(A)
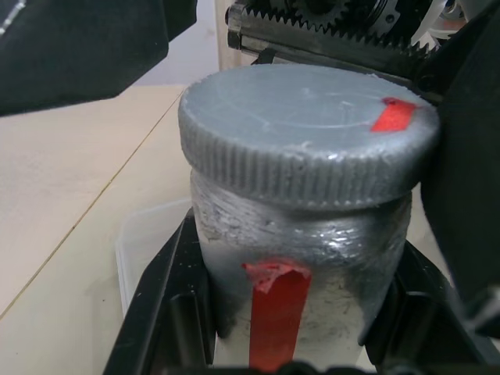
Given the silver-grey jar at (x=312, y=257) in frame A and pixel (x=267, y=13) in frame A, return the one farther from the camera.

pixel (x=267, y=13) in frame A

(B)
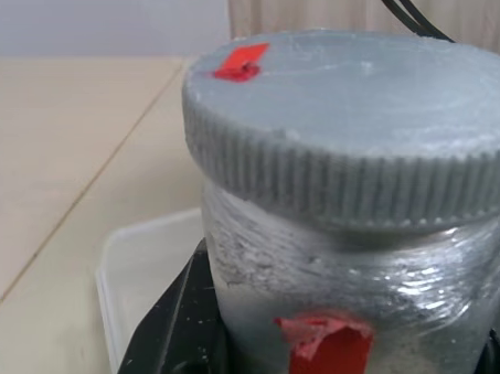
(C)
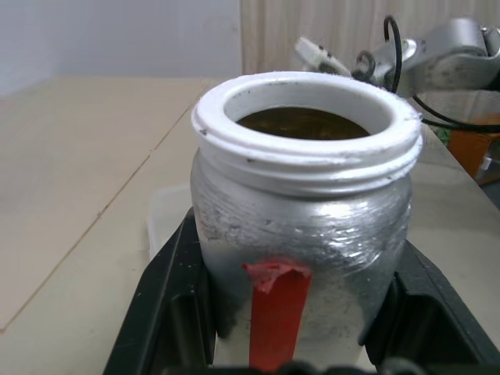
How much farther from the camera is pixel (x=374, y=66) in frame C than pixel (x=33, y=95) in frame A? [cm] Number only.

27.1

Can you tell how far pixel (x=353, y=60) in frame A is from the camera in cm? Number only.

9.1

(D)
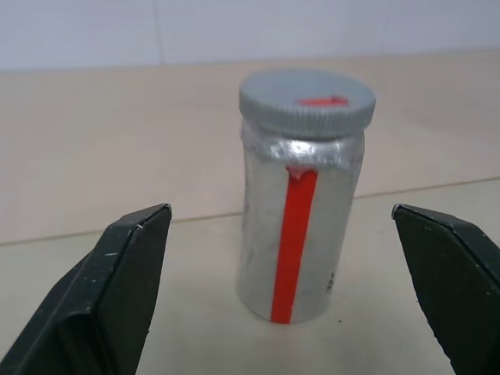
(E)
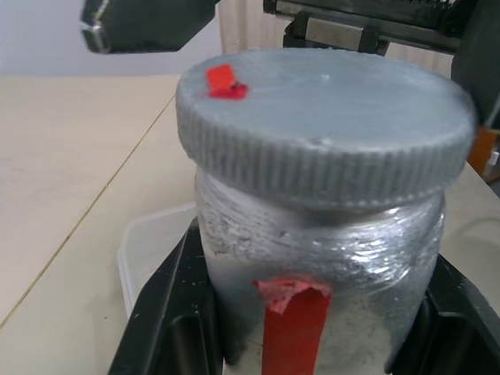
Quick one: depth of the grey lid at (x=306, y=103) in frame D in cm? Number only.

11.2

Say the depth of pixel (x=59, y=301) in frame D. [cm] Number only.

6.0

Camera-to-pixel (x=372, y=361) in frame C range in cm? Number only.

6.8

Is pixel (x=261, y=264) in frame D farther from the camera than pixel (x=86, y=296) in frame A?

no

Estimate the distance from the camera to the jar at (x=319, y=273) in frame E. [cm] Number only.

5.3

